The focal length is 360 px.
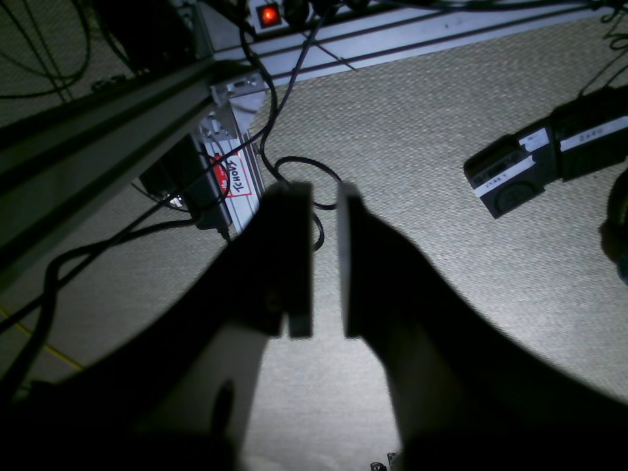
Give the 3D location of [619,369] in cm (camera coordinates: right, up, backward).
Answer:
(87.2, -38.3, -98.7)

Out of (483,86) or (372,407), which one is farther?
(372,407)

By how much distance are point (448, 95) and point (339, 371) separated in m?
0.733

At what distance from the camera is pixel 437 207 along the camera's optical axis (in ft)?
2.441

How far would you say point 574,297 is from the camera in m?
0.859

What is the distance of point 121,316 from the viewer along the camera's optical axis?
100.7 cm

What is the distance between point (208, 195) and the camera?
0.573 meters

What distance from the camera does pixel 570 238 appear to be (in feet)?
2.527

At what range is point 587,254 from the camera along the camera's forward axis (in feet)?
2.589

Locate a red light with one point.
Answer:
(269, 15)

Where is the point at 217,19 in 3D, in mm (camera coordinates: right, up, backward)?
(-105, 237, -395)

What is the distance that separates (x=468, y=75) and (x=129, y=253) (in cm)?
83.7

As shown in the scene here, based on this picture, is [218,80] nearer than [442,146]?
Yes

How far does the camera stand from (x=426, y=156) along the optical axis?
2.265 ft

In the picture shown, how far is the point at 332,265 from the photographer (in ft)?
2.600

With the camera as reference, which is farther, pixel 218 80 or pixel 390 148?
pixel 390 148

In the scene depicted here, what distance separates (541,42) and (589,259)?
0.500m

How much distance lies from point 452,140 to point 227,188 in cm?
42.6
